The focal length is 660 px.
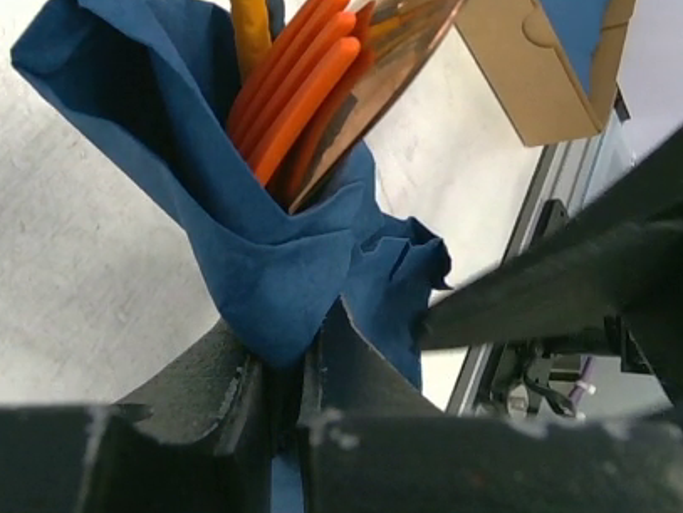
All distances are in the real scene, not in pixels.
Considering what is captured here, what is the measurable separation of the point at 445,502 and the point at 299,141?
7.4 centimetres

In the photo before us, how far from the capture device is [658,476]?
0.105 ft

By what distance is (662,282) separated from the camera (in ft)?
0.634

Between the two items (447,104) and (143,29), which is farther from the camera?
(447,104)

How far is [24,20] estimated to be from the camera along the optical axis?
0.763 ft

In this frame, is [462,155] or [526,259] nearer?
[526,259]

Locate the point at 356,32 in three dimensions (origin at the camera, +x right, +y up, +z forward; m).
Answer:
(0.002, 0.033, 0.097)

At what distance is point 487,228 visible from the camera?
480mm

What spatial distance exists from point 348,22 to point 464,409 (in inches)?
14.99

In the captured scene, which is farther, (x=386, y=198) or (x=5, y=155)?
(x=386, y=198)

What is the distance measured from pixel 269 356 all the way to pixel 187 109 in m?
0.037

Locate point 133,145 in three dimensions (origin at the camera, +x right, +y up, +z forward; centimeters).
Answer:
(-2.8, 1.5, 8.8)

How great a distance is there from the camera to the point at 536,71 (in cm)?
46.0

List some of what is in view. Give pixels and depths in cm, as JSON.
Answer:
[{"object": "utensils", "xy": [301, 86], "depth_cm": 9.5}]

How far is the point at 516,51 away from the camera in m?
0.454

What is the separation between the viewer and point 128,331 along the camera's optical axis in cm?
26.1

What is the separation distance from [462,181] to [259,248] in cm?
38.0

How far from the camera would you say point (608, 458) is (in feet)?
0.106
